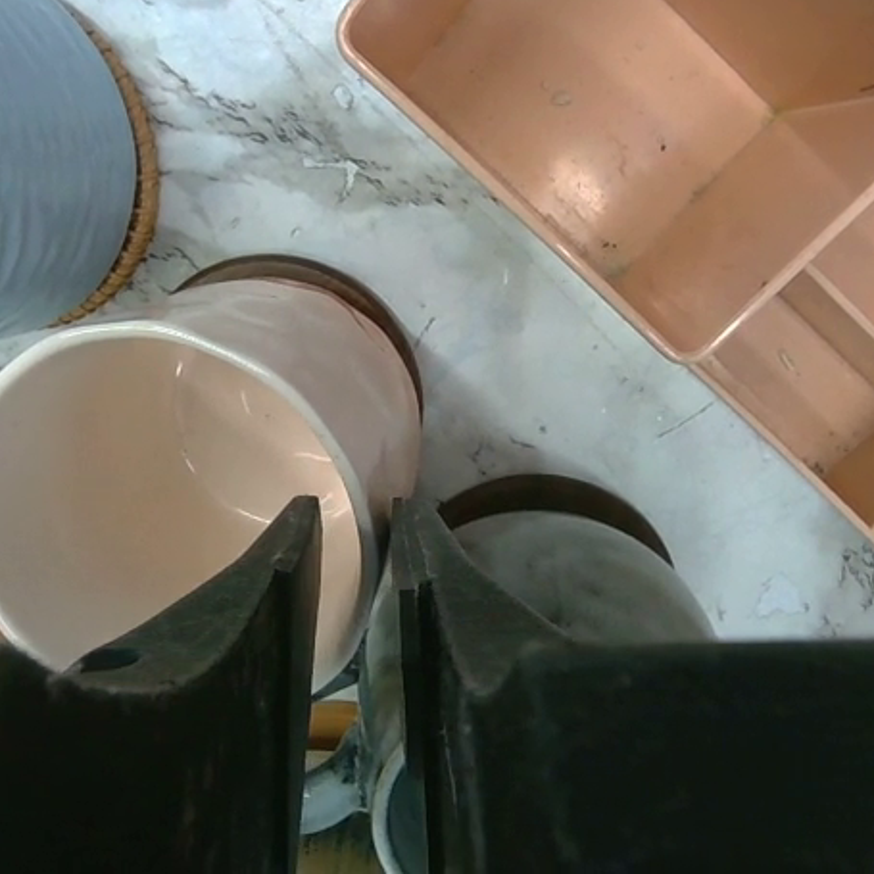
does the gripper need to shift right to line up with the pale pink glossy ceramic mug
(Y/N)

N.

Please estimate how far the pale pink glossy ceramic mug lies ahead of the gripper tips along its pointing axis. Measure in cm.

4

